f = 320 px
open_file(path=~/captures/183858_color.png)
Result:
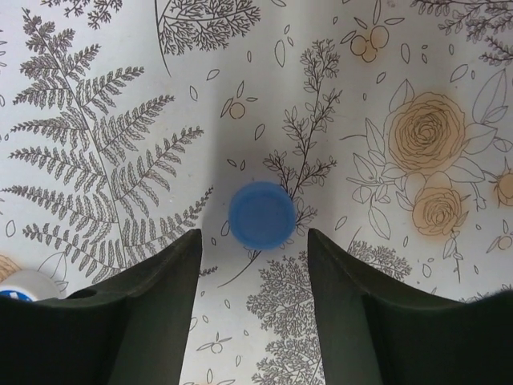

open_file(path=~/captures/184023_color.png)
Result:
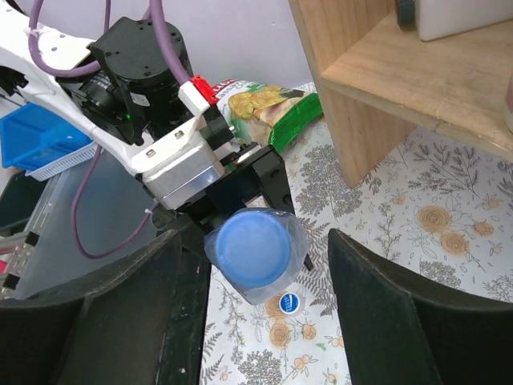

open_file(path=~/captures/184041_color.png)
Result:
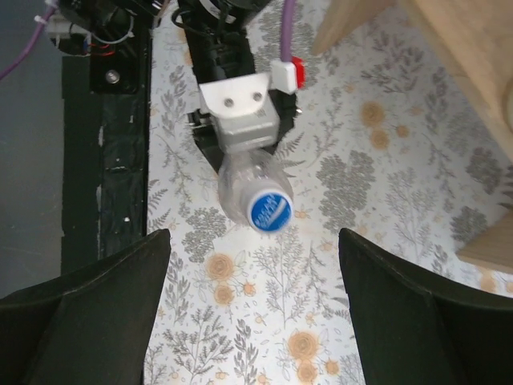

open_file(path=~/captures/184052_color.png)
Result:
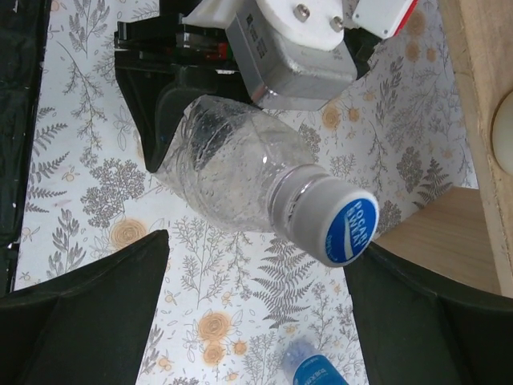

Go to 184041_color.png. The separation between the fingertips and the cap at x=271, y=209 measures 4.1 cm.
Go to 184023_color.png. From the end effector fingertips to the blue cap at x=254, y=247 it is 2.1 cm.
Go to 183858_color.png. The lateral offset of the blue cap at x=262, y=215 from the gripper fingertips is 0.4 cm right.
